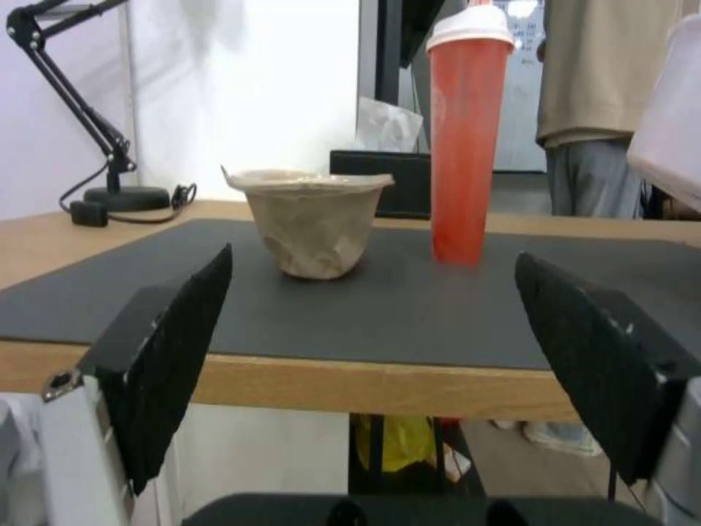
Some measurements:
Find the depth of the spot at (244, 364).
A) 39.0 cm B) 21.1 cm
B
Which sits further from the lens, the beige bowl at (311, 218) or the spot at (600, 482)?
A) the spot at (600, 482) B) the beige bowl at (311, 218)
A
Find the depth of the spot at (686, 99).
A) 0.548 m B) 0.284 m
B
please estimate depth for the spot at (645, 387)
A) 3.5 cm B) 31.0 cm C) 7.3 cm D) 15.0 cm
C
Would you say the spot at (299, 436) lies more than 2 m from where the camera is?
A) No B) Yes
A
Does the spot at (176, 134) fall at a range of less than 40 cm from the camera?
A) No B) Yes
A
